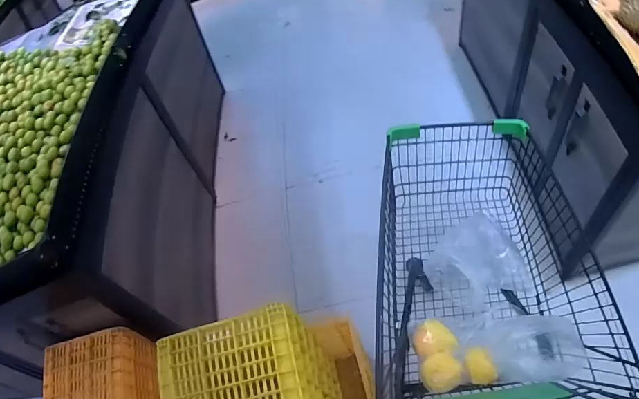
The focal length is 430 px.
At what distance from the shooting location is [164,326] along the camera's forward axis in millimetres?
1263

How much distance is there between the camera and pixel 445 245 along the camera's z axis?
109.4 cm

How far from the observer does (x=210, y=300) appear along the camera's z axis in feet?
5.510

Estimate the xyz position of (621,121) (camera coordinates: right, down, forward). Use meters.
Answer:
(0.785, -0.253, 0.940)

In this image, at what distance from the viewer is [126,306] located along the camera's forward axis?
1112 millimetres

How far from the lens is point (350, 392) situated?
4.890ft

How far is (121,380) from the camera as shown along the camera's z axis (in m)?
1.026

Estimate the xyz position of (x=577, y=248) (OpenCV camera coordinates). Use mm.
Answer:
(898, 151, 1300)

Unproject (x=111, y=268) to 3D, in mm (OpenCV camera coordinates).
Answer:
(-571, 146, 1045)

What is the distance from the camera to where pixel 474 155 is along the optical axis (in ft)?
3.642

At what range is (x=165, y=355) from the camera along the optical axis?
1.023 m

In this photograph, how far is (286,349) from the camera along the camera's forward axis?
95.2 centimetres
